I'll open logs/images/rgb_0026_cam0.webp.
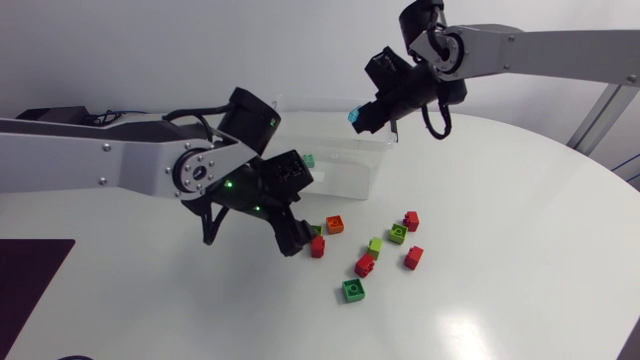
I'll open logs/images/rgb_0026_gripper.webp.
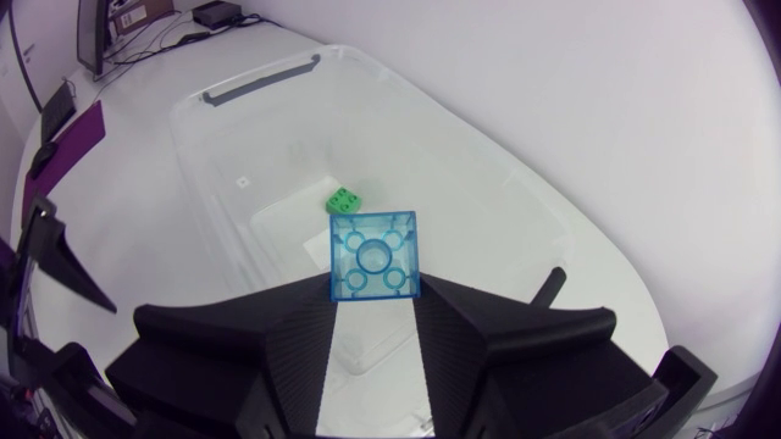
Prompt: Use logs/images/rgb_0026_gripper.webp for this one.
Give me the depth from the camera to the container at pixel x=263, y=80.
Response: 21.9 cm

